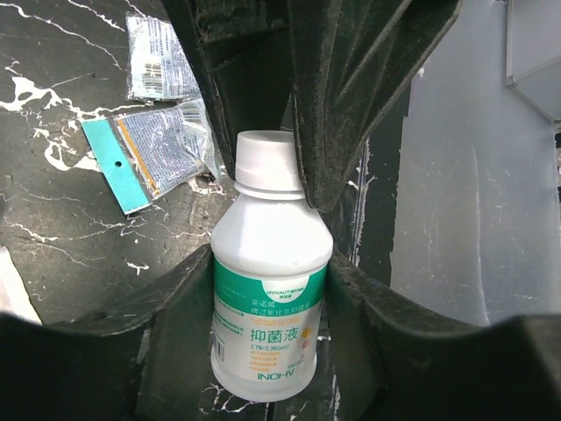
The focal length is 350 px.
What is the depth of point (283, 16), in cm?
12.6
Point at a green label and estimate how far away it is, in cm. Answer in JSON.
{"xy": [269, 298], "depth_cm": 11.5}
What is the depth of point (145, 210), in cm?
26.9
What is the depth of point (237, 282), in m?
0.116
